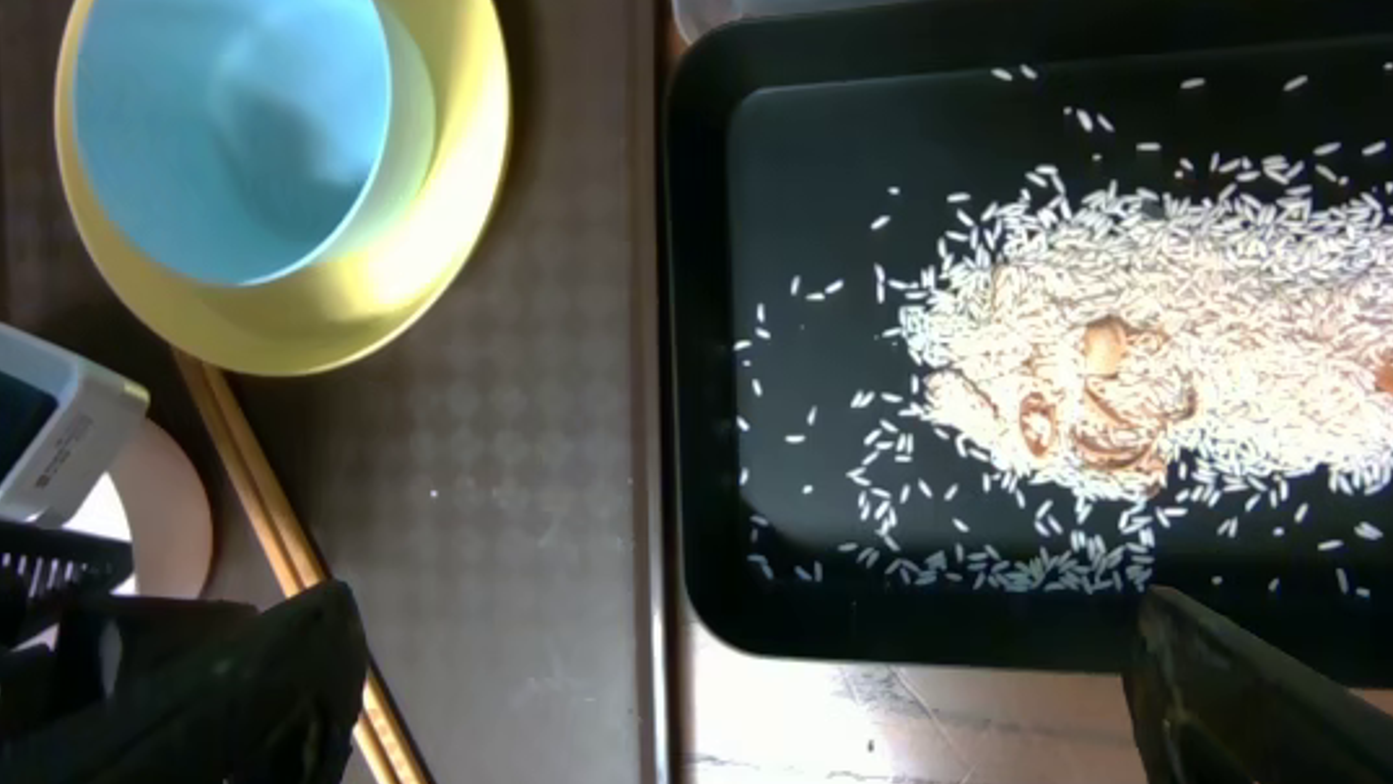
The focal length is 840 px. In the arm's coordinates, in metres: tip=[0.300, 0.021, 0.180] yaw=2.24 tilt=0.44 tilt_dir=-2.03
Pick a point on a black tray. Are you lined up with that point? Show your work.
Black tray: pixel (831, 107)
Where the gripper would land: (851, 439)
Offset right in the picture ~ -0.007 m
Offset up in the picture ~ 0.109 m
Picture right, in the arm's axes = (cos(yaw), sin(yaw)) = (cos(2.24), sin(2.24)) = (-0.620, 0.784)
Picture up, in the arm's axes = (-sin(yaw), cos(yaw)) = (-0.784, -0.620)
Move = offset right * picture right + offset up * picture up = -0.007 * (-0.620, 0.784) + 0.109 * (-0.784, -0.620) = (-0.081, -0.073) m
New position = tip + move = (0.300, 0.021) + (-0.081, -0.073) = (0.219, -0.052) m
Distance to move = sqrt((-0.081)**2 + (-0.073)**2) = 0.109 m
Lined up (within 0.02 m)? 0.109 >= 0.02, so no
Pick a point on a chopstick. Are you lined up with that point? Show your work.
Chopstick: pixel (382, 735)
Where the gripper would land: (851, 439)
Offset right in the picture ~ -0.177 m
Offset up in the picture ~ -0.119 m
Picture right, in the arm's axes = (cos(yaw), sin(yaw)) = (cos(2.24), sin(2.24)) = (-0.620, 0.784)
Picture up, in the arm's axes = (-sin(yaw), cos(yaw)) = (-0.784, -0.620)
Move = offset right * picture right + offset up * picture up = -0.177 * (-0.620, 0.784) + (-0.119) * (-0.784, -0.620) = (0.203, -0.065) m
New position = tip + move = (0.300, 0.021) + (0.203, -0.065) = (0.503, -0.044) m
Distance to move = sqrt(0.203**2 + (-0.065)**2) = 0.213 m
Lined up (within 0.02 m)? 0.213 >= 0.02, so no
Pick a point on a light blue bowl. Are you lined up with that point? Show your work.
Light blue bowl: pixel (232, 86)
Where the gripper would land: (851, 439)
Offset right in the picture ~ -0.230 m
Offset up in the picture ~ 0.127 m
Picture right, in the arm's axes = (cos(yaw), sin(yaw)) = (cos(2.24), sin(2.24)) = (-0.620, 0.784)
Picture up, in the arm's axes = (-sin(yaw), cos(yaw)) = (-0.784, -0.620)
Move = offset right * picture right + offset up * picture up = -0.230 * (-0.620, 0.784) + 0.127 * (-0.784, -0.620) = (0.043, -0.259) m
New position = tip + move = (0.300, 0.021) + (0.043, -0.259) = (0.343, -0.238) m
Distance to move = sqrt(0.043**2 + (-0.259)**2) = 0.263 m
Lined up (within 0.02 m)? 0.263 >= 0.02, so no
